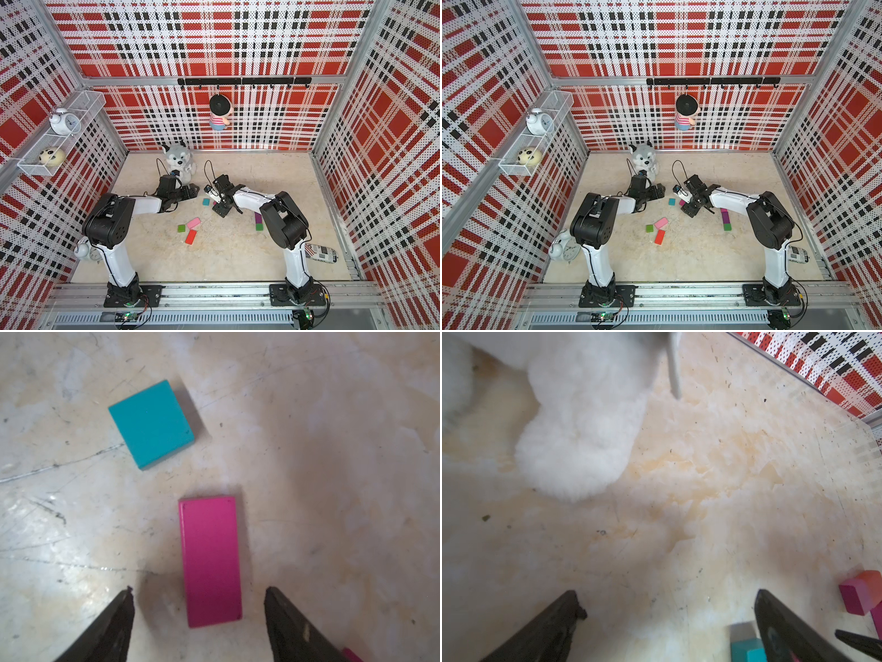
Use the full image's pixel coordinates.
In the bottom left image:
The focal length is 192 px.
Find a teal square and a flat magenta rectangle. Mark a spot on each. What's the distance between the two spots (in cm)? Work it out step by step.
Teal square: pixel (151, 424), depth ~ 8.9 cm
Flat magenta rectangle: pixel (210, 560), depth ~ 9.5 cm
Gap across the image ~ 6.7 cm
Depth gap = 9.5 - 8.9 = 0.6 cm
Distance = sqrt(gap across the image**2 + depth gap**2) = sqrt(6.7**2 + 0.6**2) = 6.7 cm
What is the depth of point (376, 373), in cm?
12.0
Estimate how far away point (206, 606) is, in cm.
9.6
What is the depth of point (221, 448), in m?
0.109
